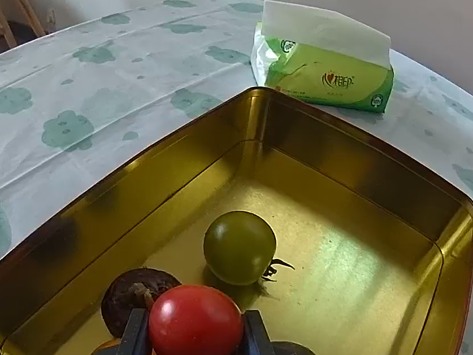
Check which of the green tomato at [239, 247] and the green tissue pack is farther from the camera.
The green tissue pack

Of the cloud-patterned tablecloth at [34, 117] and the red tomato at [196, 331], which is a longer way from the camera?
The cloud-patterned tablecloth

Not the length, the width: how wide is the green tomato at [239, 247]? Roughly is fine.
4 centimeters

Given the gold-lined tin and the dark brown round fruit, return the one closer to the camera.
The dark brown round fruit

